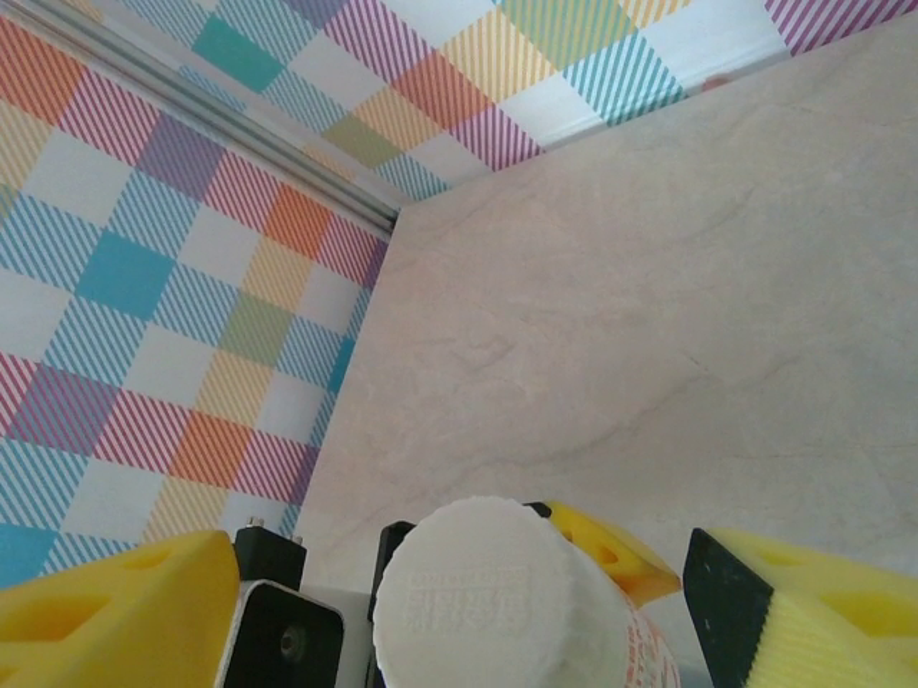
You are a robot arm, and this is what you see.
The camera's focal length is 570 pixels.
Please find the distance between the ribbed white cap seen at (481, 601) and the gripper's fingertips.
~10 millimeters.
